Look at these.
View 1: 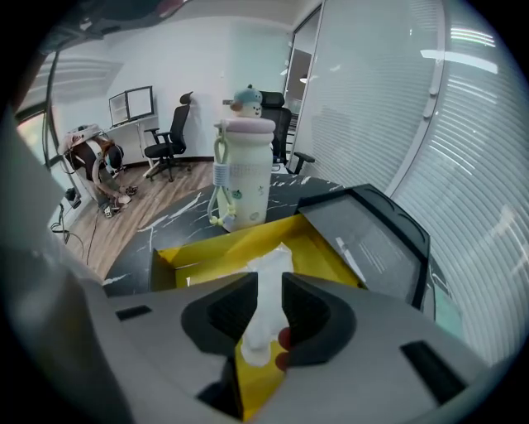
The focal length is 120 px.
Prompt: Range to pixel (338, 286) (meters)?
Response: Approximately 0.065m

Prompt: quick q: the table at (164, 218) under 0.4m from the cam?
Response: Yes

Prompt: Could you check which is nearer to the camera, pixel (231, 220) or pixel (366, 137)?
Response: Pixel (231, 220)

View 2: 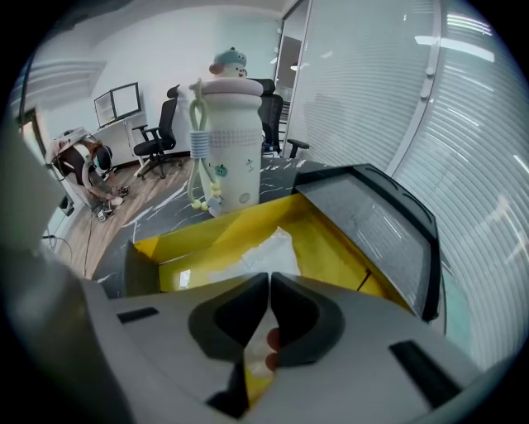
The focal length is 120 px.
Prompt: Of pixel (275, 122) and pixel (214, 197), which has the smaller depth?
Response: Pixel (214, 197)

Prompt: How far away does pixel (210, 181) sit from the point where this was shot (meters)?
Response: Approximately 0.119m

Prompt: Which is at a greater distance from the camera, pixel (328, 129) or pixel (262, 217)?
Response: Pixel (328, 129)

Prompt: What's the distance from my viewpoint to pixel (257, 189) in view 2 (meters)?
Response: Approximately 0.165m

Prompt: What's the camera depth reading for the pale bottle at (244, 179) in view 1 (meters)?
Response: Approximately 0.134m

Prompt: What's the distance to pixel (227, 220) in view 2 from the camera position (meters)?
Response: Approximately 0.129m

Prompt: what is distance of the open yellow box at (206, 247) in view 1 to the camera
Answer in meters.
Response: Approximately 0.142m

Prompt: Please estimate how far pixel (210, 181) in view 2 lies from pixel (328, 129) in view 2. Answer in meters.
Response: Approximately 0.833m

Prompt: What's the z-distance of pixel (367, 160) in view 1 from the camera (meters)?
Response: Approximately 0.481m

